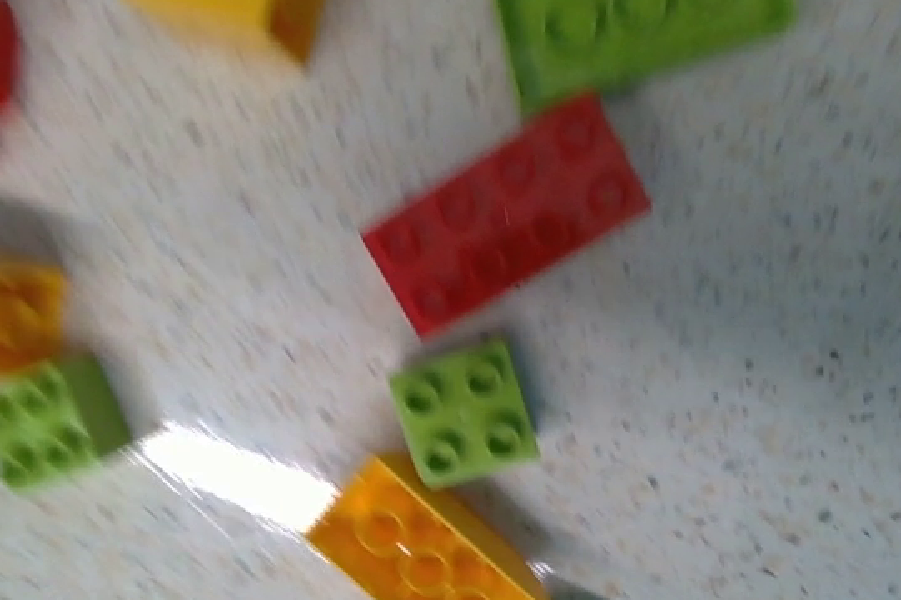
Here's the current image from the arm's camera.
Measuring distance in pixels from the image's bottom edge, which of the green square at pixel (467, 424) or the yellow brick at pixel (413, 549) is closer?
A. the green square B. the yellow brick
Answer: B. the yellow brick
With y growing downward, would a filter keeping objects whose y is greater than the y of the yellow brick at pixel (413, 549) keep the green square?
A. no B. yes
Answer: A. no
